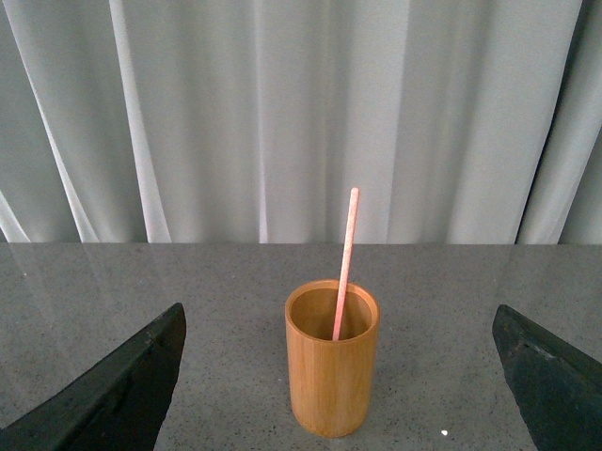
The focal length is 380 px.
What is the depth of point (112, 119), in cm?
59.1
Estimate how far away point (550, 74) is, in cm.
52.3
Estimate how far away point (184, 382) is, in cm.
41.8
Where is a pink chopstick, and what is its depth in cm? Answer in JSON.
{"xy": [347, 255], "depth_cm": 35.0}
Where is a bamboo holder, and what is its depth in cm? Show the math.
Position in the image: (331, 377)
Endpoints: (288, 358), (374, 358)
Apparent size = 374 - 288 = 86 px
Actual size ≈ 7.6 cm
Depth = focal length × actual size / apparent size = 380 × 7.6 / 86 = 33.6 cm
